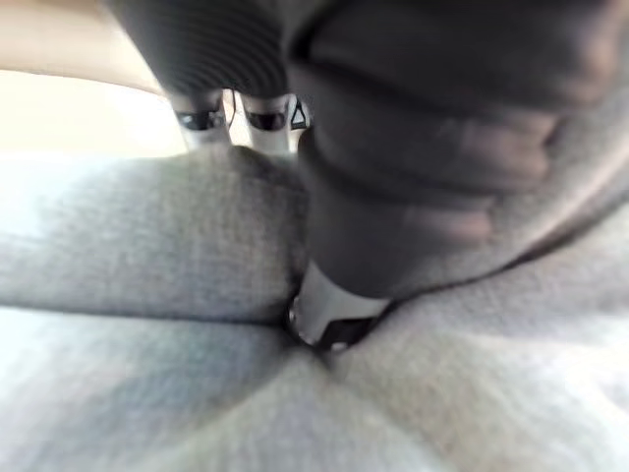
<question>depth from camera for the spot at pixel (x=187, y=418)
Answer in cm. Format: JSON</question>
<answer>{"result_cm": 7.3}</answer>
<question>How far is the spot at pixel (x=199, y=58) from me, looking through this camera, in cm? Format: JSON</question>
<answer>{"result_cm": 7.0}</answer>
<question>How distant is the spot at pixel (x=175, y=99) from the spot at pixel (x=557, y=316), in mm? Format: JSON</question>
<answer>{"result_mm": 132}</answer>
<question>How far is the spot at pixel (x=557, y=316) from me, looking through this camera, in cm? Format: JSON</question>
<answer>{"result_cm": 7.1}</answer>
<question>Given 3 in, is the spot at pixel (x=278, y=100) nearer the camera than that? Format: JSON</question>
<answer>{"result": false}</answer>
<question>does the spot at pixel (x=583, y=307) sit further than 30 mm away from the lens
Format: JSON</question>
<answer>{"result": true}</answer>
